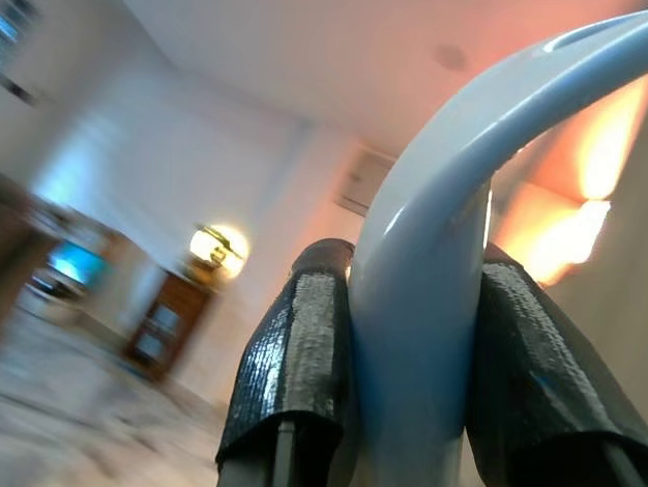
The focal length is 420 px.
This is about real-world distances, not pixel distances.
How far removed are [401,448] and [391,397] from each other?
0.011m

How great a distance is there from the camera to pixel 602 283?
0.805 meters

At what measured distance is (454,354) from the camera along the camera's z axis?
0.217ft

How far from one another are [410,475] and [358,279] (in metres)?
0.038

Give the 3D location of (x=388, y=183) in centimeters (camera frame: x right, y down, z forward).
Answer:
(1.1, -1.0, 6.9)

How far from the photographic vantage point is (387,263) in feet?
0.203

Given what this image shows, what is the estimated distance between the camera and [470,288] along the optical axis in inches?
2.51

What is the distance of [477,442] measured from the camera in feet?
0.211

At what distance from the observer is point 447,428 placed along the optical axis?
0.235 feet

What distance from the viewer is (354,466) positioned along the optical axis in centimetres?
7.5

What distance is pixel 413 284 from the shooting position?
62mm

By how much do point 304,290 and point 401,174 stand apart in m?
0.025

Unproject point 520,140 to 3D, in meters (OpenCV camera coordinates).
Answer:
(0.027, -0.014, 0.057)

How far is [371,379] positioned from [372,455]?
0.016 m

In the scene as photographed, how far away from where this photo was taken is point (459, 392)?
69 millimetres

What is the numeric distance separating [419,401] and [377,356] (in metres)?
0.011

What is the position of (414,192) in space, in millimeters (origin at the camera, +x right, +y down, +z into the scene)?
(13, -7, 60)
